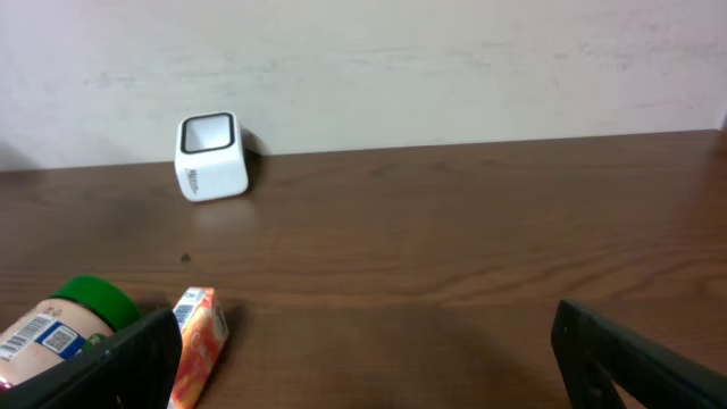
Say the robot moves its gripper 250 millimetres forward in the direction it's pointing. Would the fingertips end up short of where they'd be level with the orange box at 198,311? (yes/no)
no
Relative to the green-lidded jar at 89,310, how far left/right, up/down and forward/back is the orange box at 198,311, using the camera's directions? I need it in mm. Roughly is fine. Count right and up and forward as positive.
[+77, +0, +0]
